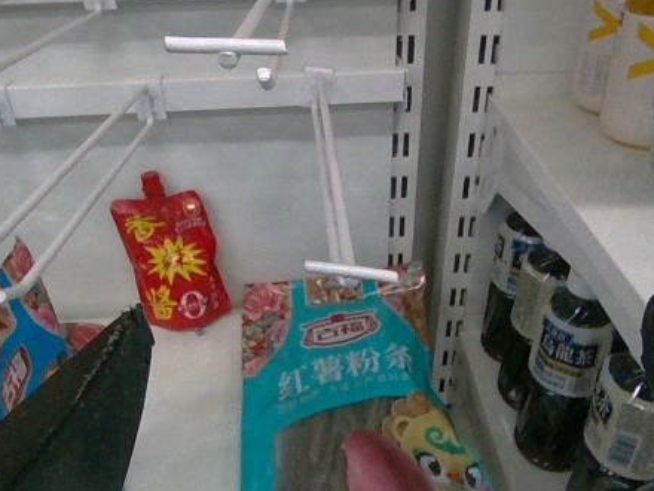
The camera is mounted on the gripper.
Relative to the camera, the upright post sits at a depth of 23.3in.
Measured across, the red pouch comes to 3.5in.
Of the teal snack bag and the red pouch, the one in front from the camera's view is the teal snack bag.
